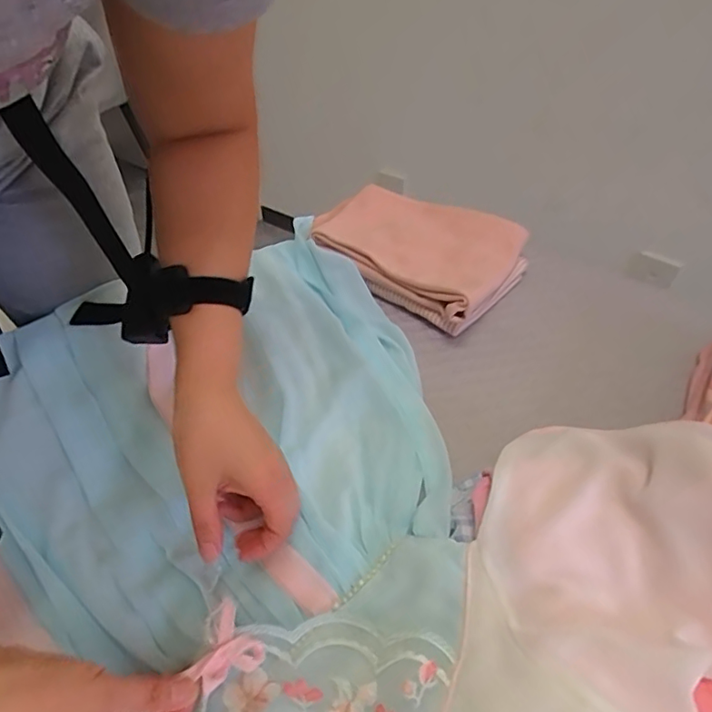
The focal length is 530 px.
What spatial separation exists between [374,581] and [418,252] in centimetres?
42.0

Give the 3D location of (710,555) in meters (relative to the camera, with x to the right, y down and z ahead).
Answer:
(0.218, 0.123, 0.323)

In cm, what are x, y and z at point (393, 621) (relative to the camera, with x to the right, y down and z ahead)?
(2.7, 18.8, 37.2)

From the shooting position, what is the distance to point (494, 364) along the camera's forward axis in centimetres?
60.4

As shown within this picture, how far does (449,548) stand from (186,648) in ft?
0.66

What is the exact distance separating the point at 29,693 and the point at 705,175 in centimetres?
108.2

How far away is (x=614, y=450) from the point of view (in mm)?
391

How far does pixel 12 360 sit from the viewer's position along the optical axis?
0.49m

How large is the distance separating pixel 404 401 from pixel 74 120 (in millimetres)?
420

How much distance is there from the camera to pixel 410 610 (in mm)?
373

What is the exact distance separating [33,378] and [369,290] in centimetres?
37.6

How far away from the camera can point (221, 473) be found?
373 millimetres

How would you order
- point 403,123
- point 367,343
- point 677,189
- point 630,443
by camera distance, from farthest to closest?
point 403,123, point 677,189, point 367,343, point 630,443

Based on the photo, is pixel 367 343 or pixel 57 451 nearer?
pixel 57 451

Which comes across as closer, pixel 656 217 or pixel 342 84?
pixel 656 217

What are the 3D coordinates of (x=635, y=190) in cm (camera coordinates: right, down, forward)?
(60.6, -36.0, 114.0)

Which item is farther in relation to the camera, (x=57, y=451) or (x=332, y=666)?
(x=57, y=451)

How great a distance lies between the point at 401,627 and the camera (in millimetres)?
368

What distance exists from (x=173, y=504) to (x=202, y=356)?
0.491 feet

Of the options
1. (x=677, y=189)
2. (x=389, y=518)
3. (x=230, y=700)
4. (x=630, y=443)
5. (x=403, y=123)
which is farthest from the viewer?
(x=403, y=123)

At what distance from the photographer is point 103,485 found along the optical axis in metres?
0.45

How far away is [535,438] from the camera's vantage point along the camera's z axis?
425mm

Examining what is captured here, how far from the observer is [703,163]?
882 millimetres
